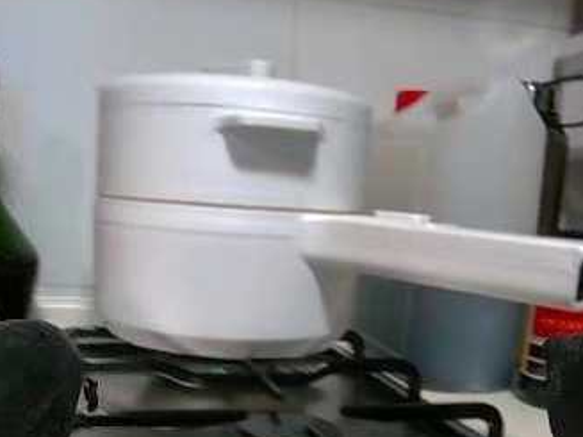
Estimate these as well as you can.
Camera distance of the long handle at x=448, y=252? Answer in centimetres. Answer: 38.4
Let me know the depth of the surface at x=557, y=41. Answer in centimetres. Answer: 78.8
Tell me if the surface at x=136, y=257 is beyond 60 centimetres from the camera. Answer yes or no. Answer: no
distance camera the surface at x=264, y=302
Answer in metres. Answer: 0.435
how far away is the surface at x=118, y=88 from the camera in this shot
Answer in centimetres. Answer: 45.6
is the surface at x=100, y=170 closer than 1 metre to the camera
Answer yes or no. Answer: yes
